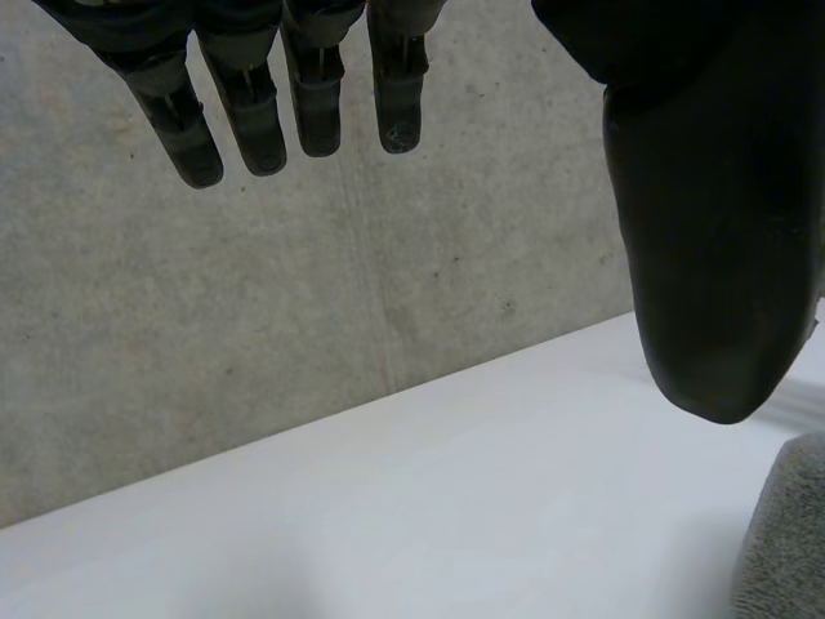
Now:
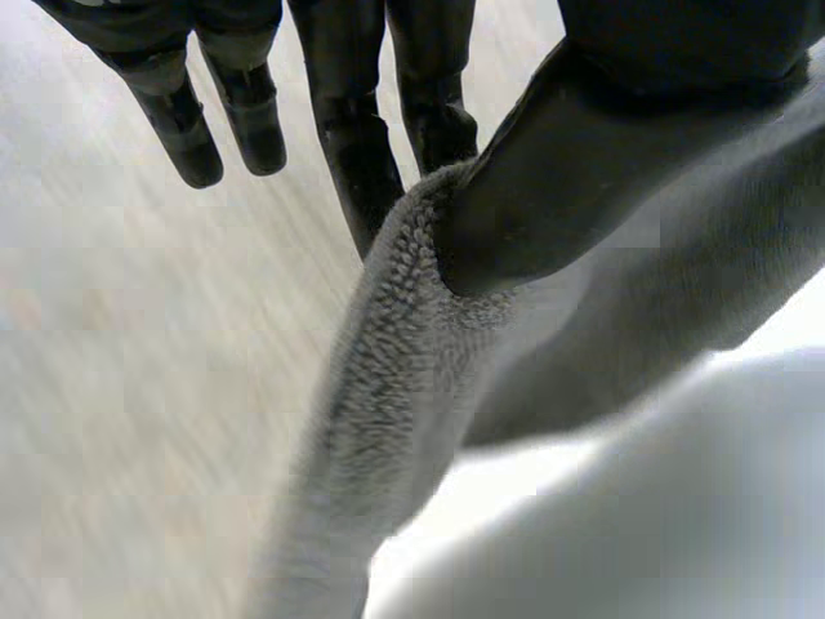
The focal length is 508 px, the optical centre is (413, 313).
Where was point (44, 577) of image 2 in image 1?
[12, 343]
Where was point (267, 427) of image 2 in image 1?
[242, 291]
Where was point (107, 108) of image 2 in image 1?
out of view
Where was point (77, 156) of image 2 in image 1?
out of view
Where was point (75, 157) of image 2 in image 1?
out of view
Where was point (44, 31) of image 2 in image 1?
out of view
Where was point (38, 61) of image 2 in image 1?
out of view
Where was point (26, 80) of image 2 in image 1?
out of view
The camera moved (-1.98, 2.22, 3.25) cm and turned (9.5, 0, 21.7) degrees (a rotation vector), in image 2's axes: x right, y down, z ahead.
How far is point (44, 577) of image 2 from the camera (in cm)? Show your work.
In image 1: (12, 343)
Lens distortion: small
Corrected for the turn = (12, 343) rotated by (-9.5, 0, -21.7) degrees = (50, 583)
Shift in x = 50 - 44 = 6 px, too small to triangulate
Estimated depth ~ 49.4 cm
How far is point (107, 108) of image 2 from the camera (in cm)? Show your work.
In image 1: out of view, so can't triangulate
Estimated depth ~ 58.1 cm
